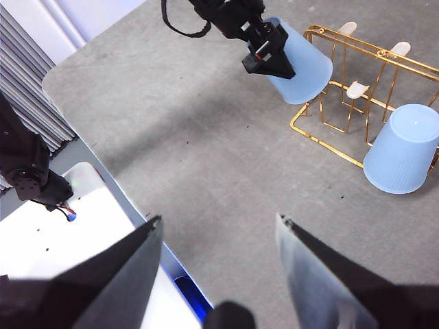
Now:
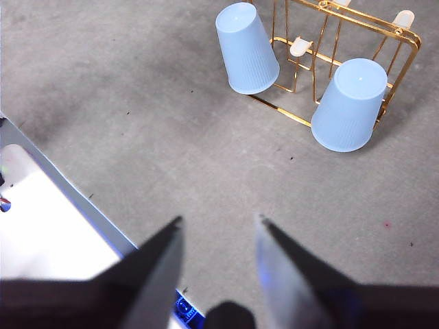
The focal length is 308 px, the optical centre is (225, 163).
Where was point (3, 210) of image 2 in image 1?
[69, 220]
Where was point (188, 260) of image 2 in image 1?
[232, 286]
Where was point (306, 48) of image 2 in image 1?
[363, 91]
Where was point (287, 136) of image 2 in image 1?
[338, 175]
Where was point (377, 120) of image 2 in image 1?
[431, 166]
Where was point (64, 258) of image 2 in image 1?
hidden
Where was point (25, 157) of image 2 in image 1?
[94, 174]
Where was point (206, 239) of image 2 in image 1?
[251, 268]
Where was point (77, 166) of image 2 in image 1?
[137, 186]
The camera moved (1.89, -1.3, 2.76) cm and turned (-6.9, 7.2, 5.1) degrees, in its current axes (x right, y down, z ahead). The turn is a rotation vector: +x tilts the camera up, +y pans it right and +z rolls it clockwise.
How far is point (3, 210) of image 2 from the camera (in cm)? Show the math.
In image 1: (69, 220)
Lens distortion: small
Corrected for the turn = (69, 220) rotated by (6.9, -7.2, -5.1) degrees = (25, 201)
Disparity in x = 25 - 3 = 22 px
Pixels from centre = 25 - 225 = -200 px
Depth = (focal length * move right - pixels from centre * move ahead) / disparity = (308 * 1.89 - (-200) * 2.76) / 22 = (582.12 - (-552)) / 22 = 1134.12 / 22 = 51.6 cm
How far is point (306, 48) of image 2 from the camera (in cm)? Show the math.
In image 1: (363, 91)
Lens distortion: small
Corrected for the turn = (363, 91) rotated by (6.9, -7.2, -5.1) degrees = (315, 45)
Disparity in x = 315 - 306 = 9 px, too small to triangulate
Estimated depth ≈ 37.5 cm
